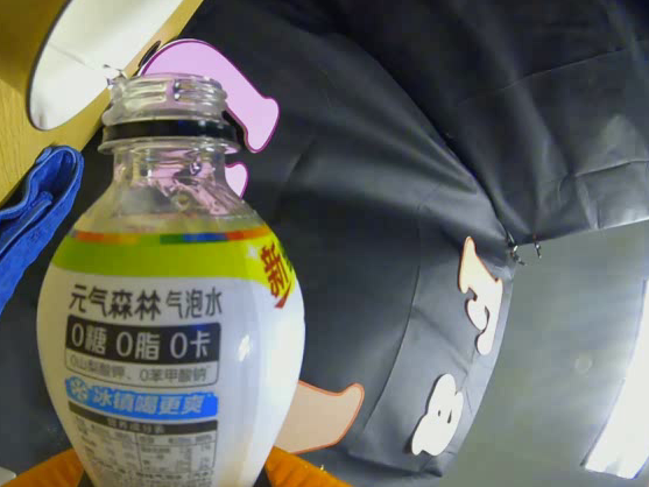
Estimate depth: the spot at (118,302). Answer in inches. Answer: Roughly 2.0 in.
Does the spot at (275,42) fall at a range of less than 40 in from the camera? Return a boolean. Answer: True
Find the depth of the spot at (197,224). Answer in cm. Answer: Roughly 6.5 cm.
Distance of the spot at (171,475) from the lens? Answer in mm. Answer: Roughly 58 mm.
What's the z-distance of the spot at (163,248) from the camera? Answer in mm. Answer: Roughly 58 mm.
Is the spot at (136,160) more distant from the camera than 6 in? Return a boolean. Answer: False
